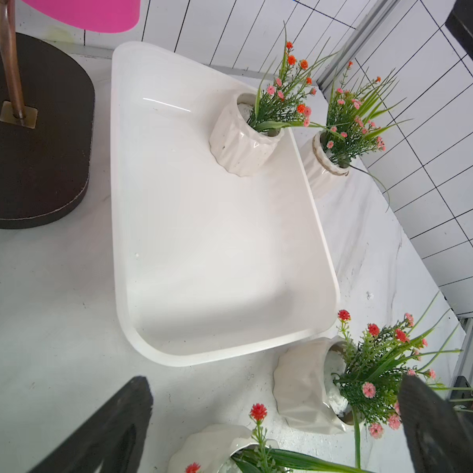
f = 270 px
Query: Say whether the arm needs to shift left or right to align with the potted gypsophila seen at x=226, y=449.
Result: left
Query: Determine the lateral and vertical displacement of the end effector required to align it with the flower pot seen at x=241, y=148 in the tool frame.
Result: 1.4 inches left, then 0.9 inches up
Query: What forward advance puts the fingertips level with the flower pot seen at x=241, y=148?
Result: 12.7 inches
Query: To point my fingers straight at the potted gypsophila seen at x=226, y=449, up or down in my image?
Result: down
Query: Question for the scene: gripper goes 3.3 inches ahead in its facing direction — is the potted gypsophila seen at x=226, y=449 still beyond it? (Y/N)
Result: N
